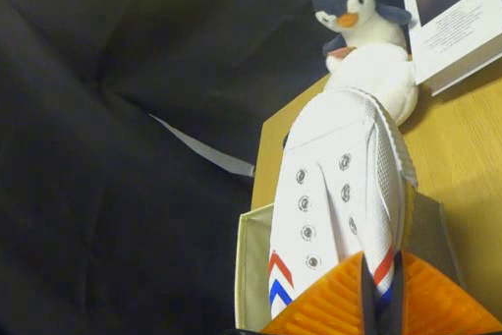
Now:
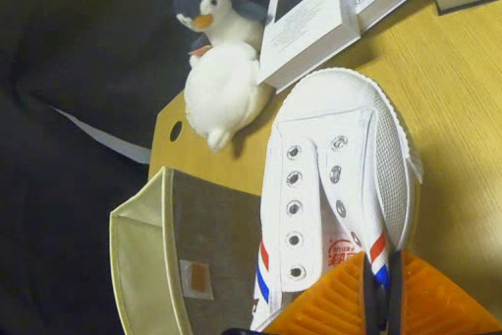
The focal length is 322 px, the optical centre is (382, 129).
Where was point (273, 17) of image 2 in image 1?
[418, 21]
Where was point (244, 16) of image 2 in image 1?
[386, 18]
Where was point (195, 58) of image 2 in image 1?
[333, 59]
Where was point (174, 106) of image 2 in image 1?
[286, 114]
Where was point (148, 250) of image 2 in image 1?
hidden
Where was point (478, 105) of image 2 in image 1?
out of view
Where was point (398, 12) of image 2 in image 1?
out of view
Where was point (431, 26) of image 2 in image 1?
out of view
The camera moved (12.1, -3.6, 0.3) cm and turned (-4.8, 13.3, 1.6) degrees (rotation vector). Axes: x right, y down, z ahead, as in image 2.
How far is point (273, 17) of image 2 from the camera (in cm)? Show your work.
Match in image 1: (418, 21)
Lens distortion: too large to triangulate
Estimated depth ≈ 48.8 cm
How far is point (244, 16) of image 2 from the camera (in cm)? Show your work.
Match in image 1: (386, 18)
Lens distortion: too large to triangulate
Estimated depth ≈ 48.3 cm
